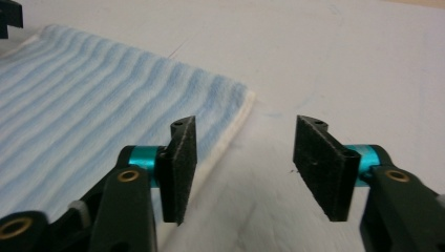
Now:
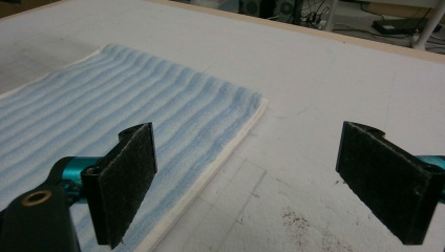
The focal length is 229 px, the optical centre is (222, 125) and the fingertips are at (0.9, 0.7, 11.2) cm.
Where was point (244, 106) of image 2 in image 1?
[223, 104]
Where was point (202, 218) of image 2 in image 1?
out of view
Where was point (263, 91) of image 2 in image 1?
[249, 79]
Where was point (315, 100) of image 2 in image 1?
[319, 85]
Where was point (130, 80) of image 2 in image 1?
[73, 75]
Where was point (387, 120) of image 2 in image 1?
[421, 106]
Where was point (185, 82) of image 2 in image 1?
[143, 74]
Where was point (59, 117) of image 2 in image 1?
out of view
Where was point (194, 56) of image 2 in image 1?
[157, 34]
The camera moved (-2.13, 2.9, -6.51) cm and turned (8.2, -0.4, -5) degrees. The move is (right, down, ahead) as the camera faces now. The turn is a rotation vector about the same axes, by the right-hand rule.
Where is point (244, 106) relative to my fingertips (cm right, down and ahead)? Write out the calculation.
Same point in image 1: (223, 104)
Lens distortion: small
Without the rotation = (223, 104) rotated by (-8.2, 0.4, 5) degrees = (225, 137)
Shift in y = 137 - 106 = 31 px
Pixels from centre = 137 - 125 = 12 px
Depth = (focal length × move down - pixels from centre × move ahead) / shift = (229 × 2.9 - 12 × (-6.51)) / 31 = (664.1 - (-78.12)) / 31 = 742.22 / 31 = 23.9 cm
Right of the camera = (x - centre x) × depth / focal length = (244 - 222) × 23.9 / 229 = 2.3 cm
Down from the camera = (y - centre y) × depth / focal length = (106 - 125) × 23.9 / 229 = -2.0 cm
Offset = (right, down, depth) - fingertips = (2.3, -2.0, 23.9) - (0.9, 0.7, 11.2) = (1.4, -2.7, 12.7) cm
Between the fingers? no
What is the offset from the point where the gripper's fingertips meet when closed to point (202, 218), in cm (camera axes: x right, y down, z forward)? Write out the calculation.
Same point in image 1: out of view, so can't triangulate
Depth ≈ 16.0 cm
Right of the camera = (x - centre x) × depth / focal length = (202 - 222) × 16.0 / 229 = -1.4 cm
Down from the camera = (y - centre y) × depth / focal length = (218 - 125) × 16.0 / 229 = 6.5 cm
Offset = (right, down, depth) - fingertips = (-1.4, 6.5, 16.0) - (0.9, 0.7, 11.2) = (-2.3, 5.8, 4.8) cm
Between the fingers? no
